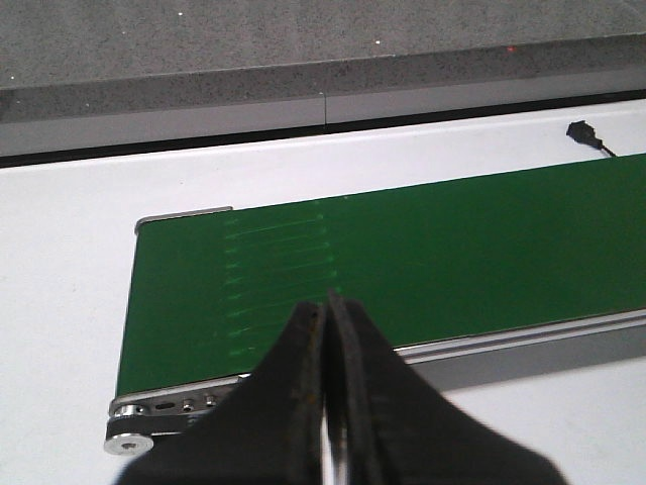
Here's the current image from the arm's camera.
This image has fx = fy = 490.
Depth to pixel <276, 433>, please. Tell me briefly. Pixel <276, 433> appears at a camera distance of 0.064 metres.
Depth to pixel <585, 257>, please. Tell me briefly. Pixel <585, 257> appears at a camera distance of 0.368 metres.
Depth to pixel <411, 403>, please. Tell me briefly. Pixel <411, 403> appears at a camera distance of 0.071 metres.
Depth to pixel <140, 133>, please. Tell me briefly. Pixel <140, 133> appears at a camera distance of 0.579 metres.
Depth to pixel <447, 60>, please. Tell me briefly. Pixel <447, 60> appears at a camera distance of 0.553 metres.
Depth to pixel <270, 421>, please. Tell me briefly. Pixel <270, 421> appears at a camera distance of 0.067 metres.
